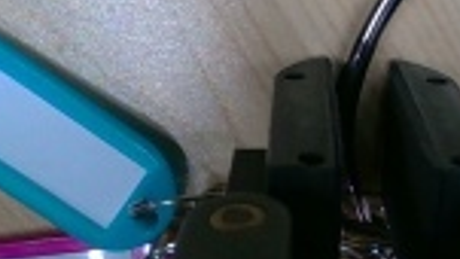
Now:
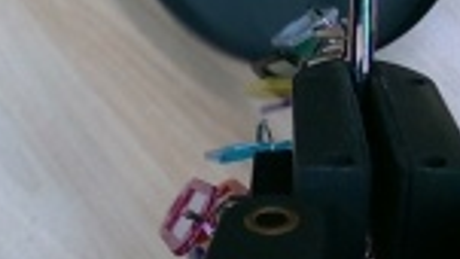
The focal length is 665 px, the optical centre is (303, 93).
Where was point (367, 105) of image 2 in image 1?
on the gripper
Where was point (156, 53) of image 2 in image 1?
out of view
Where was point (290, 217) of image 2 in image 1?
on the gripper
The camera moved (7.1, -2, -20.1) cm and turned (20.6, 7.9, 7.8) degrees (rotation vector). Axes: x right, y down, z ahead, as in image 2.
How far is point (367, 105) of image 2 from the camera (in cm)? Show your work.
Same point in image 1: it moves with the camera, so can't triangulate
Depth ≈ 11.4 cm
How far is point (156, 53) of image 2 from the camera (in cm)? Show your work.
Same point in image 1: out of view, so can't triangulate
Depth ≈ 30.3 cm
